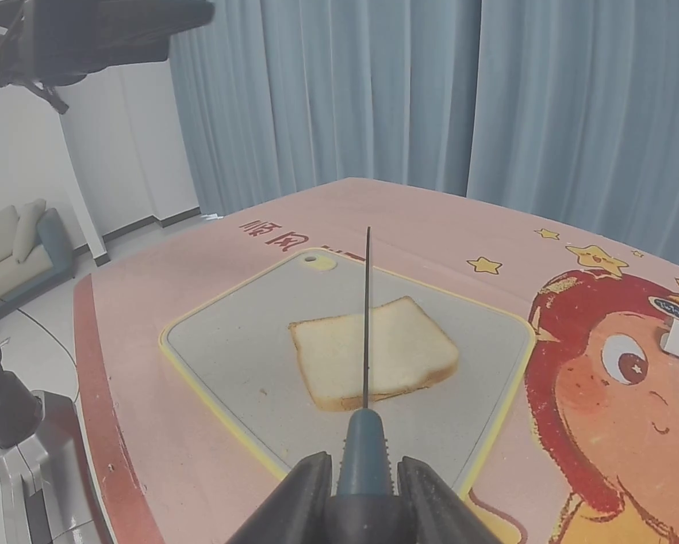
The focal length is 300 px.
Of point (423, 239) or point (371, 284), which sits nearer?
point (371, 284)

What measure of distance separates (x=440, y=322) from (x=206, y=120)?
106.38 inches

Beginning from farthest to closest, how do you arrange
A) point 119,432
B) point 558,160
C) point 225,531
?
point 558,160
point 119,432
point 225,531

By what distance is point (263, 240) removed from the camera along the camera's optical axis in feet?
1.298

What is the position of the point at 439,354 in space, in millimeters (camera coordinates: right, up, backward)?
(63, -52, -178)

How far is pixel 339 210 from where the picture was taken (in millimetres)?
474

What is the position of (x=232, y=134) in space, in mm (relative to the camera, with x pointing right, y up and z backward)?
(-777, 999, -2042)

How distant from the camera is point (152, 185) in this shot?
2.858m

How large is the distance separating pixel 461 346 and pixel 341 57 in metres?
1.370

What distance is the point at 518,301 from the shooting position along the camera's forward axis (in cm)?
23.4

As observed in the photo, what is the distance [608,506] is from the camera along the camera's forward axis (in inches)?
3.25

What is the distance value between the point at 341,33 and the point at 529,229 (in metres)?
1.214

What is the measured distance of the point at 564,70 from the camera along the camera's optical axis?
0.606 metres

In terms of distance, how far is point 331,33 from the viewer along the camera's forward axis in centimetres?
110.0

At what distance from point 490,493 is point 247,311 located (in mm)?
220

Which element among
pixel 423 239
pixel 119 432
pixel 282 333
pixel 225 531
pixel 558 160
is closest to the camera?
pixel 225 531

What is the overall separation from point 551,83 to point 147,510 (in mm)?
1072

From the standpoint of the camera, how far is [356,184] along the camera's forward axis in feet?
2.029

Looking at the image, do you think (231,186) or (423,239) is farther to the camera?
(231,186)

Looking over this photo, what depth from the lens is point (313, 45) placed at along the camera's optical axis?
1.220 meters

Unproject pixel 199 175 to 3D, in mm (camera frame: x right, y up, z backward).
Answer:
(-1395, 973, -2830)

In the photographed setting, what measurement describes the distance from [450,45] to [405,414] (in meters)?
1.052

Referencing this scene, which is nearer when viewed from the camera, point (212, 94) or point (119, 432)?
point (119, 432)
